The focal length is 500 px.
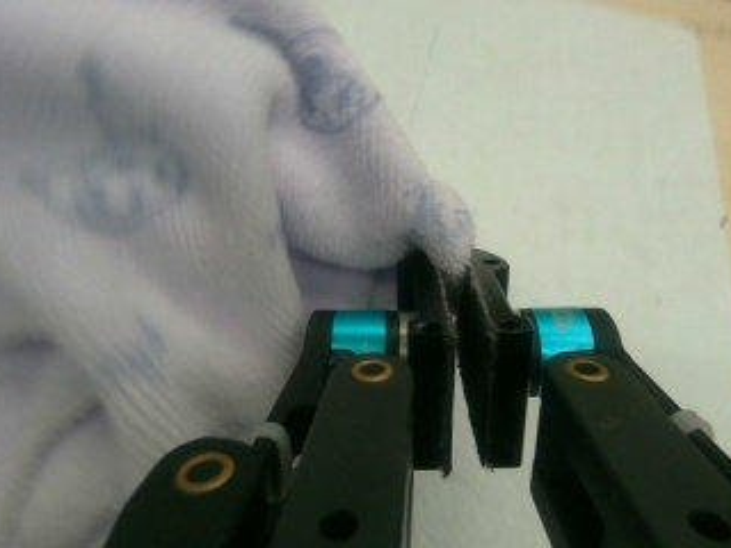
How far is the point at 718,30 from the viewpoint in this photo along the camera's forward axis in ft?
0.78

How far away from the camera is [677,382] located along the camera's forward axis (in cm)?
14.3

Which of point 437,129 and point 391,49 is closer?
point 437,129

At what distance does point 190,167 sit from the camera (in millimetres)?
132

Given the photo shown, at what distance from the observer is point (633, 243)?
0.550 ft

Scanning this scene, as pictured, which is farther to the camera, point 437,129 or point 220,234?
point 437,129

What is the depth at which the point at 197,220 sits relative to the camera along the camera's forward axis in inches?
4.97

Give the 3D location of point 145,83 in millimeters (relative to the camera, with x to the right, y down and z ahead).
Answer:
(-60, -53, 140)

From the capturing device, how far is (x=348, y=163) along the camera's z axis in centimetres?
14.0

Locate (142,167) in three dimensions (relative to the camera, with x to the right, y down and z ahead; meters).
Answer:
(-0.059, -0.028, 0.135)

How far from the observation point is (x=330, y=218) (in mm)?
136

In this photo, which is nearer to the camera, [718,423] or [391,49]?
[718,423]

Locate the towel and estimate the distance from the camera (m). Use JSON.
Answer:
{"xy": [142, 229], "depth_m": 0.126}

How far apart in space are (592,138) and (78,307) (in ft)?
0.60

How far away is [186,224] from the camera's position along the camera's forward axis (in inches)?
4.96

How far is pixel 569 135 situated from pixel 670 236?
0.05 meters

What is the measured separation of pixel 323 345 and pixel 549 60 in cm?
19.0

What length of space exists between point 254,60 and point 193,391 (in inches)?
3.83
